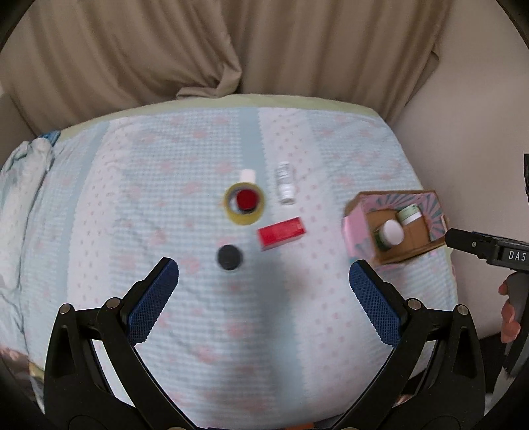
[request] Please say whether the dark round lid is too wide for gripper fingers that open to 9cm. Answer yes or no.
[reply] No.
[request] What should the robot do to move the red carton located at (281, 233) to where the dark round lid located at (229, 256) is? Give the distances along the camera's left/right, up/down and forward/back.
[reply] Left: 11cm, then down: 4cm, then back: 4cm.
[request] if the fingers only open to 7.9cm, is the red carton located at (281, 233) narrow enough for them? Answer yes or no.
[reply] Yes.
